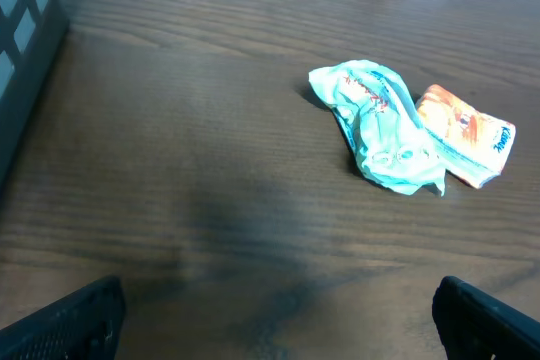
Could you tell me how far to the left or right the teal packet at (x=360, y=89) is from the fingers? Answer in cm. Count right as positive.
+6.0
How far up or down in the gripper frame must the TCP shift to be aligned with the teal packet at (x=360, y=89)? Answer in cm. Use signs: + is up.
+3.0
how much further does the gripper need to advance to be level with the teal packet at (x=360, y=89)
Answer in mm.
159
